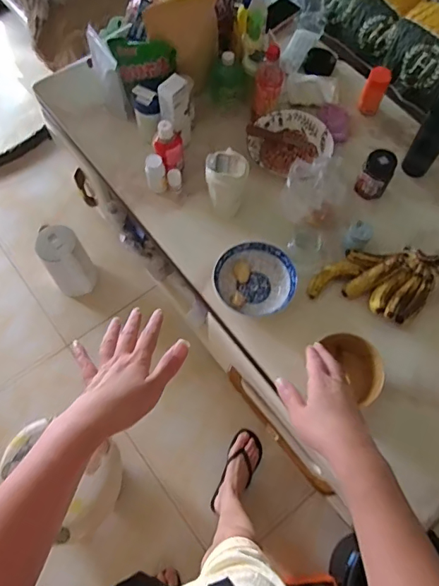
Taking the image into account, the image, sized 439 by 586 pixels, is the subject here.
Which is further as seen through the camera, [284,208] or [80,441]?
[284,208]

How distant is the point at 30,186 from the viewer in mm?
1543

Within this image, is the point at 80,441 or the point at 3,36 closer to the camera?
the point at 80,441

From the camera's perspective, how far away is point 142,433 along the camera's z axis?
1279 millimetres

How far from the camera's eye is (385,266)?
92.7 cm

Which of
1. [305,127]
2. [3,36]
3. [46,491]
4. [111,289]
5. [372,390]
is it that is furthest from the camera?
[3,36]

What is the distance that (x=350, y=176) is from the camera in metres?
1.069

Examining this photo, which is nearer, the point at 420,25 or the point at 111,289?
the point at 420,25

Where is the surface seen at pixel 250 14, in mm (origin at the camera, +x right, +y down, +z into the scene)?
(70, -632, 1039)

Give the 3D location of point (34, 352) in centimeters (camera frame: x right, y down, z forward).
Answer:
(-55.7, 17.9, 137.6)

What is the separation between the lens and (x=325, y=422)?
1.439 ft

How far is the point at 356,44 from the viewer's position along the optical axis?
137.6cm

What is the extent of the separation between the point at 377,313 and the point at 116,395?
2.070ft

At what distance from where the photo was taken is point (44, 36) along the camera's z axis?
142.8 centimetres

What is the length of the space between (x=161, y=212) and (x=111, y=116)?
0.275 metres

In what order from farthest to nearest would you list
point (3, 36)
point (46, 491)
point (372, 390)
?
point (3, 36) → point (372, 390) → point (46, 491)

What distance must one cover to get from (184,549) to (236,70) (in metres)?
1.252

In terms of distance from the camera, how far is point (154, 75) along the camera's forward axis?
1028 mm

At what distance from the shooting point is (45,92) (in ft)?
4.049

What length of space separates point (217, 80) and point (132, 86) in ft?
0.695

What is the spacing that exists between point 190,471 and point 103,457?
347 millimetres

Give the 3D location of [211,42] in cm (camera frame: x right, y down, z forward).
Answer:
(-1.8, -57.1, 104.1)

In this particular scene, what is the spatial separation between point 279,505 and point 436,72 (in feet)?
4.153
